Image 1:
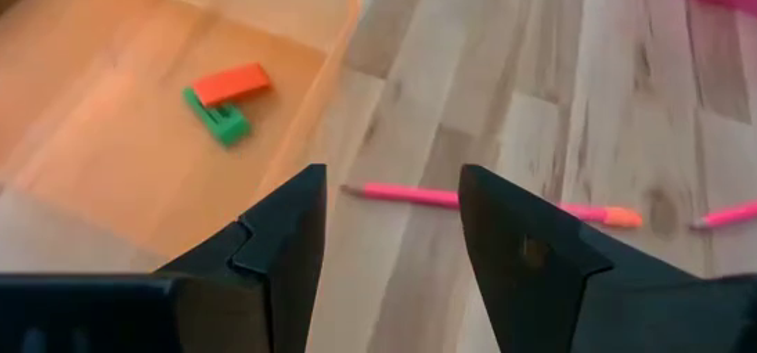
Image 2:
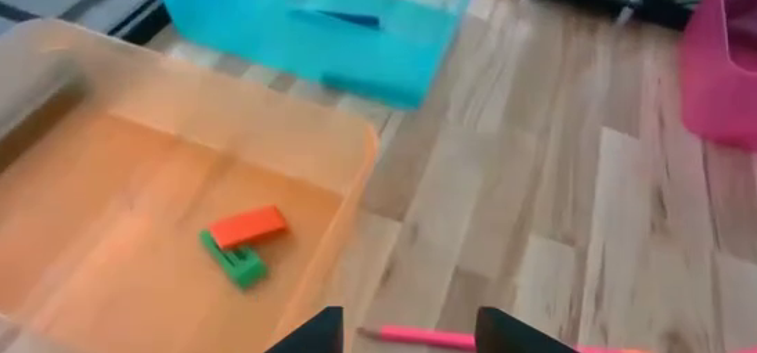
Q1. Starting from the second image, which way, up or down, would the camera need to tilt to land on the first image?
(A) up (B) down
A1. B

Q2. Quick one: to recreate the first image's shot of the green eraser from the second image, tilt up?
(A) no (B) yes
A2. A

